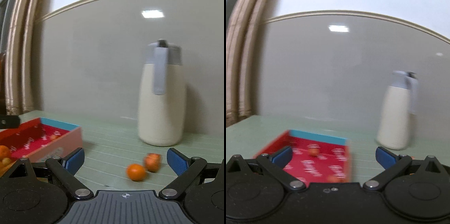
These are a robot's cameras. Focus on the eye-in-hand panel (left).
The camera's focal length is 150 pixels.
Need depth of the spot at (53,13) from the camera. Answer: The camera is 25.1 inches from the spot at (53,13).
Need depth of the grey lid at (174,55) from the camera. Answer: The camera is 12.2 inches from the grey lid at (174,55).
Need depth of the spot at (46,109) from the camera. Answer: The camera is 30.7 inches from the spot at (46,109).
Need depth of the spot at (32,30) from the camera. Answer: The camera is 29.0 inches from the spot at (32,30).
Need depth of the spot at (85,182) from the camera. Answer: The camera is 9.5 inches from the spot at (85,182).
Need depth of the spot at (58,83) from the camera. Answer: The camera is 27.4 inches from the spot at (58,83).
